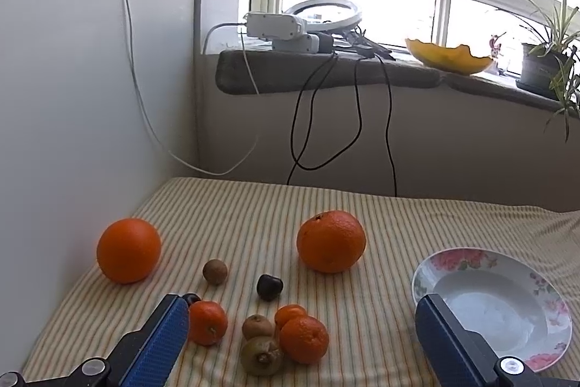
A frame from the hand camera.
Operator: Trimming a strip off just one side edge, which side, right or left, would you crop to cut out the large orange at [331, 240] but keep the potted plant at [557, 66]?
a) left b) right
Robot: a
Operator: Shifting the potted plant which way, right or left in the camera view, would widen the horizontal gap between it and the large orange at [331, 240]?
a) right b) left
Robot: a
Operator: Were the two exactly the same model, which would appear tinier in this gripper's view, the potted plant or the dark fruit at [271, 287]?
a) the potted plant b) the dark fruit
Robot: a
Operator: Moving straight at a fixed speed, which of the dark fruit at [271, 287] or the potted plant would take the camera fewer seconds to touch?
a) the potted plant b) the dark fruit
Robot: b
